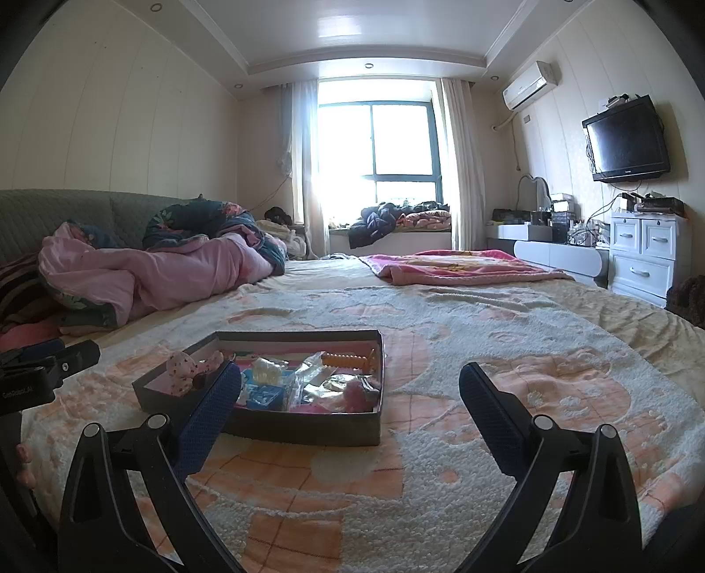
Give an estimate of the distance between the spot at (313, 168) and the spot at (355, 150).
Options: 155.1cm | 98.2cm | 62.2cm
98.2cm
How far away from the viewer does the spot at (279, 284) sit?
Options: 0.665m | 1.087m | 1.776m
1.087m
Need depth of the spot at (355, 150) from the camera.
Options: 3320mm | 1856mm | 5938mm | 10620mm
3320mm
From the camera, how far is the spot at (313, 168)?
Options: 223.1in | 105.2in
105.2in
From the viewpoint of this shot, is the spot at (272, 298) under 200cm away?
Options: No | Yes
Yes
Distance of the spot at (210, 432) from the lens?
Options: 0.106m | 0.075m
0.075m
